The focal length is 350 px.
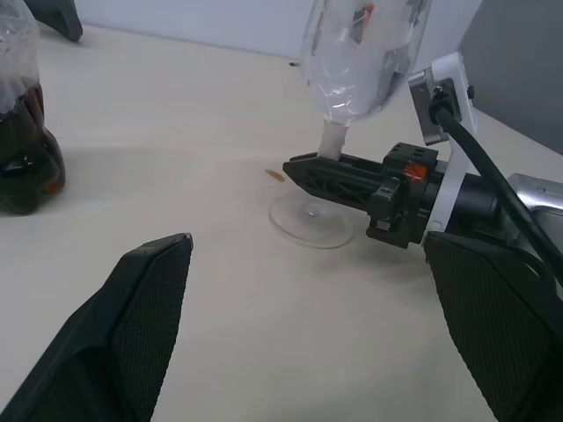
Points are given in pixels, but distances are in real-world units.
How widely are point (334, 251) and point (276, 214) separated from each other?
54 millimetres

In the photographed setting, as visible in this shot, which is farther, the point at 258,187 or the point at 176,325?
the point at 258,187

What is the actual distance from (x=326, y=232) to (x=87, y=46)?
1.429 feet

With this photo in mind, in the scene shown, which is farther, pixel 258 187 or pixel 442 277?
pixel 258 187

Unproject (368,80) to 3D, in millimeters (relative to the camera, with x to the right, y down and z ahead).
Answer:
(50, -76, 198)

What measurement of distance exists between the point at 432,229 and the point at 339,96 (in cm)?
9.8

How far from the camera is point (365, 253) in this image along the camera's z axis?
0.263m

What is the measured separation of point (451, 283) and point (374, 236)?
14.9cm

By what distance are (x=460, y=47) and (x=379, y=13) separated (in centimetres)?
77.2

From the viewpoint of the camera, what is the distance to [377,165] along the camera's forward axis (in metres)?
0.228

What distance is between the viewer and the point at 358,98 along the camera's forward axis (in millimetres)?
204

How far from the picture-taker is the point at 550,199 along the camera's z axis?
0.185 m

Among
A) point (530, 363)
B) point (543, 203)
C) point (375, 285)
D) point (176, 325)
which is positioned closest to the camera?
point (530, 363)

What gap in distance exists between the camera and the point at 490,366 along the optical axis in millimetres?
72

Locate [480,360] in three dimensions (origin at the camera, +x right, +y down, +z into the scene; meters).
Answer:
(0.044, 0.033, 0.076)

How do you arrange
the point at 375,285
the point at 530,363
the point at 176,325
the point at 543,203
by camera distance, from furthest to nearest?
the point at 375,285, the point at 543,203, the point at 176,325, the point at 530,363

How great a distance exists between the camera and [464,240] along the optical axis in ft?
0.294

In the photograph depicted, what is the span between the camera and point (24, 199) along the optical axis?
0.213 metres

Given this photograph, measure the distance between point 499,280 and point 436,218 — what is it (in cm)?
14.2

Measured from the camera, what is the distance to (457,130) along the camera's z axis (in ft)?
0.553

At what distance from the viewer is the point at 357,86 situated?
0.201m

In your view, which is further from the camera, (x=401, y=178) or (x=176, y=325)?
(x=401, y=178)

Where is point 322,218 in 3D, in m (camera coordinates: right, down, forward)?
(0.033, 0.005, 0.284)
